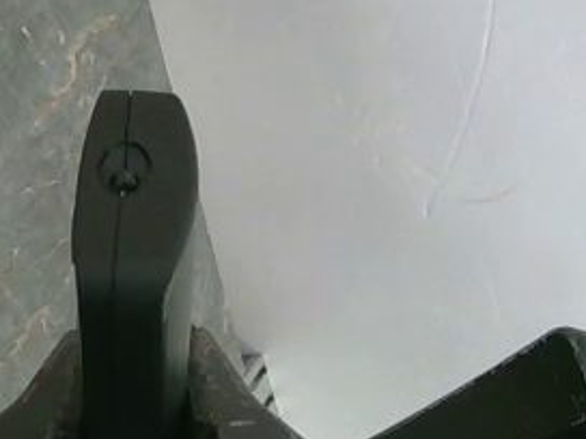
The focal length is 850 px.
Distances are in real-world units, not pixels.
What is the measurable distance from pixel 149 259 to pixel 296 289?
0.723 metres

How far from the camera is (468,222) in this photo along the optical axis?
0.769 m

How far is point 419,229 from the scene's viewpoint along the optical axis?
776 millimetres

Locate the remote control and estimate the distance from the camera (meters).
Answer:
[134,205], 0.090 meters

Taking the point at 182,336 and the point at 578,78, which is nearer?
the point at 182,336

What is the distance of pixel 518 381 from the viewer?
19.1cm

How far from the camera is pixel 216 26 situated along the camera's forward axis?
761 millimetres

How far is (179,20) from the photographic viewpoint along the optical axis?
76.4 cm

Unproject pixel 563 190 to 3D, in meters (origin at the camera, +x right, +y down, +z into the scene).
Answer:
(0.222, -0.024, 0.752)

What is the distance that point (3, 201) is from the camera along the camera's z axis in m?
0.458

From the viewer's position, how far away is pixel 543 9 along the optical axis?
2.370ft

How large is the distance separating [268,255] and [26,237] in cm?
34.9

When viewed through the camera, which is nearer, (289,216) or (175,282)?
(175,282)

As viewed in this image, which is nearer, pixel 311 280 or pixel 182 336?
pixel 182 336

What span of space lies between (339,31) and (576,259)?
0.919ft

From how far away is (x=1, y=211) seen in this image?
0.454m

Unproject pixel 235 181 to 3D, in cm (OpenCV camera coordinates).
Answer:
(-5.4, -3.5, 78.7)

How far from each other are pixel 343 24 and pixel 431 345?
0.984 feet
